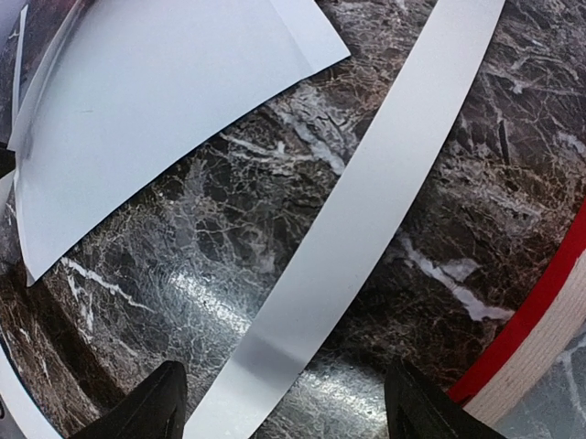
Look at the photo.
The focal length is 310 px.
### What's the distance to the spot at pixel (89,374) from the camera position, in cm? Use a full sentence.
The estimated depth of the spot at pixel (89,374) from the camera is 17.9 cm.

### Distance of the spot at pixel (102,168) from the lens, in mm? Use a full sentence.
The spot at pixel (102,168) is at a depth of 164 mm.

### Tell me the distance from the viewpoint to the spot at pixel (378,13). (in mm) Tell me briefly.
The spot at pixel (378,13) sits 109 mm from the camera.

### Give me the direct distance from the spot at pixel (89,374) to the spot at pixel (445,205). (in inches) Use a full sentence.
The 3D distance between the spot at pixel (89,374) and the spot at pixel (445,205) comes to 9.6 in.

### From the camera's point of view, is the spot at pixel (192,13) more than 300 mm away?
No

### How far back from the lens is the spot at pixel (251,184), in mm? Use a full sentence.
The spot at pixel (251,184) appears at a camera distance of 130 mm.

